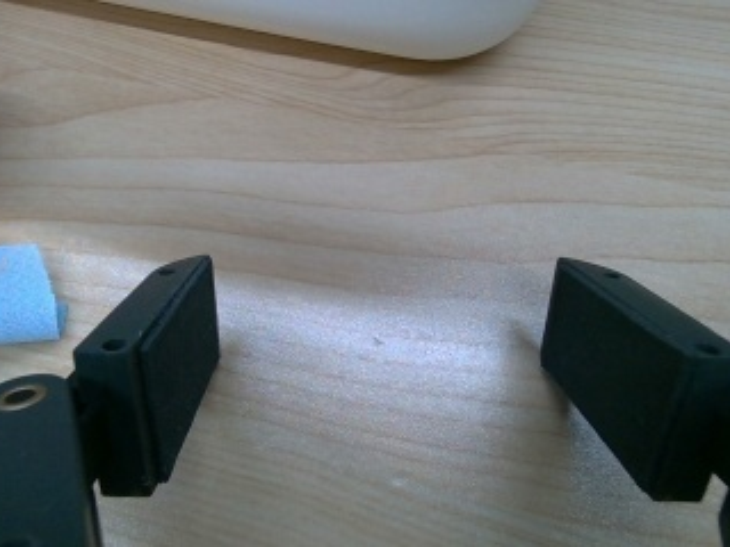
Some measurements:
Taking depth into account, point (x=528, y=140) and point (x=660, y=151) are 1.4 inches apart.
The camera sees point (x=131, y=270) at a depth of 4.3 inches.
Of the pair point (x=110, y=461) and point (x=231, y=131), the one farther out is point (x=231, y=131).
